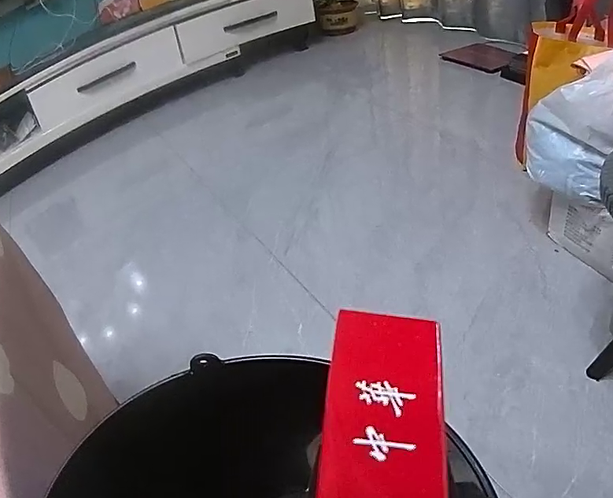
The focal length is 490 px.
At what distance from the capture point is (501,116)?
4.404 ft

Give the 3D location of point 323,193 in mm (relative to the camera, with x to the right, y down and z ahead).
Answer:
(39, -132, 1141)

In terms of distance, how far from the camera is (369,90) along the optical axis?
1.611m

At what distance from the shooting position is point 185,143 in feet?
5.015

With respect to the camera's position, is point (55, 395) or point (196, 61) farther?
point (196, 61)

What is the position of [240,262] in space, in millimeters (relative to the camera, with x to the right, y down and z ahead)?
(-137, 25, 1001)

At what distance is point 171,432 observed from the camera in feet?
0.779

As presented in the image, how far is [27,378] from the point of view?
1.155 ft

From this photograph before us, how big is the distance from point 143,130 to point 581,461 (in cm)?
171.4

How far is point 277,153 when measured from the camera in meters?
1.350

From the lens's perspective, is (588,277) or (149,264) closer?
(588,277)

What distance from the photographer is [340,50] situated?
80.79 inches

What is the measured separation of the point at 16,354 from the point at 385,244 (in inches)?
29.00

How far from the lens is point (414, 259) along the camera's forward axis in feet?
2.984

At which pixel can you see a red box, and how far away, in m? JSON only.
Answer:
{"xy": [382, 447], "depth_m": 0.085}

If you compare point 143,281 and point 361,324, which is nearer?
point 361,324

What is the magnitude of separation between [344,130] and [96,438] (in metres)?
1.265

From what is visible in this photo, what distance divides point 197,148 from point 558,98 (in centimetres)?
108.5
